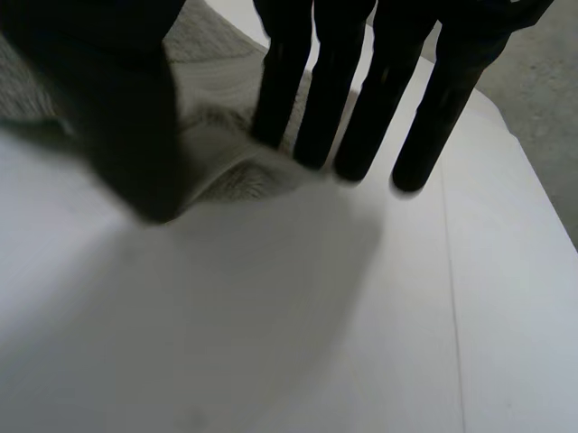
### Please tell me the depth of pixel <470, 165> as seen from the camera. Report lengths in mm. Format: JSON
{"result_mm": 309}

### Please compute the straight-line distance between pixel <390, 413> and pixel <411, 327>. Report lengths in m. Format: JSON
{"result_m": 0.041}

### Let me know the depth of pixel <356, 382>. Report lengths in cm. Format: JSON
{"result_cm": 12.4}

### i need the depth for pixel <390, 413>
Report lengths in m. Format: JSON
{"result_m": 0.122}

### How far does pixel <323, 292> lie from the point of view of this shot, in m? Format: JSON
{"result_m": 0.145}

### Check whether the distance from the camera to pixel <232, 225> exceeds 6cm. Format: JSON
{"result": true}

